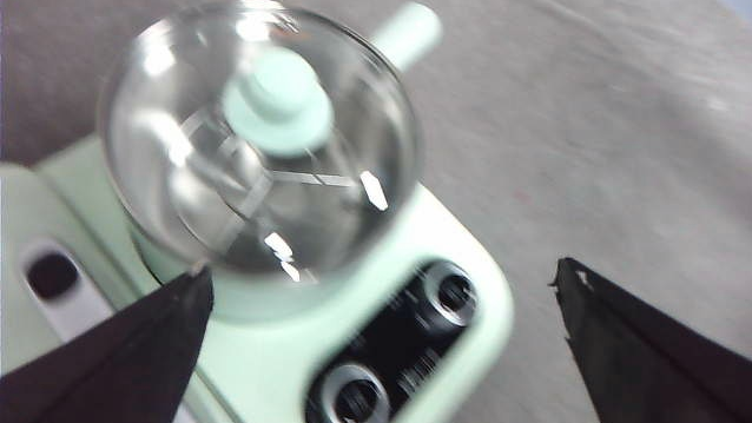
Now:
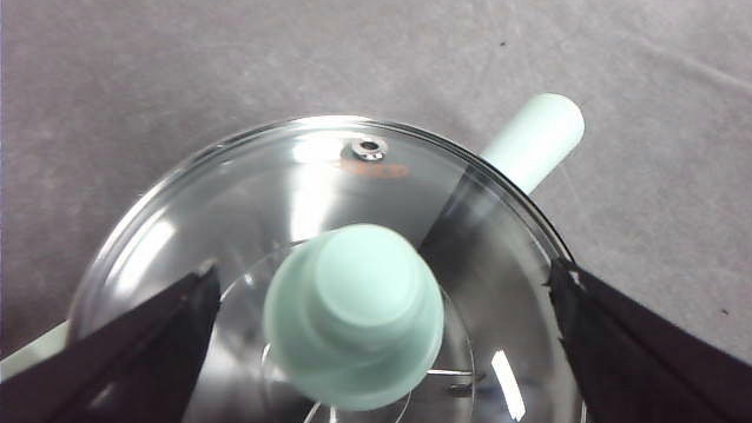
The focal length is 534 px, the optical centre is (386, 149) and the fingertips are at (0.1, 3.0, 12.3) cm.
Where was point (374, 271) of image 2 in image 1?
[288, 78]
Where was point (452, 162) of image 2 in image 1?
[342, 39]
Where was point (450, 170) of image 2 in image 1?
[341, 43]
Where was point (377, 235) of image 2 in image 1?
[292, 60]
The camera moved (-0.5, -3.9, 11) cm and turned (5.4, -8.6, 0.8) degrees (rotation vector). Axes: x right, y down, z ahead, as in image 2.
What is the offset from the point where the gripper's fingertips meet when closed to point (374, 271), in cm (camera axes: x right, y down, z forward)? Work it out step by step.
Match in image 1: (288, 78)
Lens distortion: small
Corrected for the turn = (288, 78) rotated by (-5.4, 8.6, -0.8) degrees = (369, 130)
Parallax in y = 130 − 271 = -141 px
Pixels from centre = 130 − 149 = -19 px
Depth = (focal length × move down − pixels from centre × move ahead) / parallax = (534 × (-3.9) − (-19) × 11) / (-141) = (-2082.6 − (-209)) / (-141) = -1873.6 / (-141) = 13.3 cm
Right of the camera = (x − centre x) × depth / focal length = (374 − 386) × 13.3 / 534 = -0.3 cm
Down from the camera = (y − centre y) × depth / focal length = (271 − 149) × 13.3 / 534 = 3.0 cm
Offset = (right, down, depth) − fingertips = (-0.3, 3.0, 13.3) − (0.1, 3.0, 12.3) = (-0.4, 0.0, 1.0) cm
Between the fingers? maybe
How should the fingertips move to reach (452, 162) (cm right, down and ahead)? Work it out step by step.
Match in image 1: (342, 39)
Lens distortion: small
Corrected for the turn = (342, 39) rotated by (-5.4, 8.6, -0.8) degrees = (421, 91)
Parallax in y = 91 − 162 = -71 px
Pixels from centre = 91 − 149 = -58 px
Depth = (focal length × move down − pixels from centre × move ahead) / parallax = (534 × (-3.9) − (-58) × 11) / (-71) = (-2082.6 − (-638)) / (-71) = -1444.6 / (-71) = 20.3 cm
Right of the camera = (x − centre x) × depth / focal length = (452 − 386) × 20.3 / 534 = 2.5 cm
Down from the camera = (y − centre y) × depth / focal length = (162 − 149) × 20.3 / 534 = 0.5 cm
Offset = (right, down, depth) − fingertips = (2.5, 0.5, 20.3) − (0.1, 3.0, 12.3) = (2.4, -2.5, 8.0) cm
Between the fingers? no
